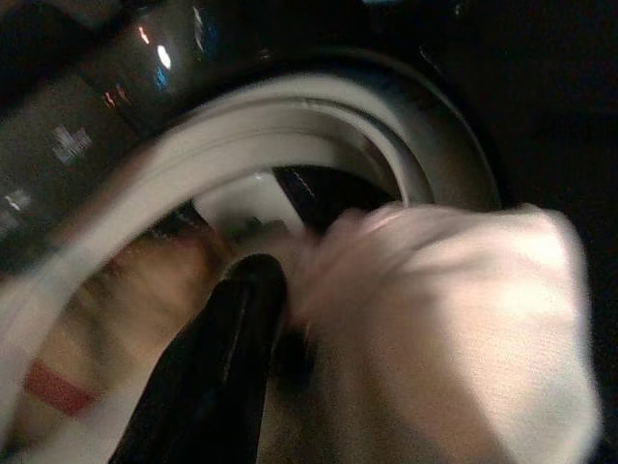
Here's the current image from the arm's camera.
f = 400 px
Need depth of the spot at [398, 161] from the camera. Roughly 0.318 metres from the viewpoint.
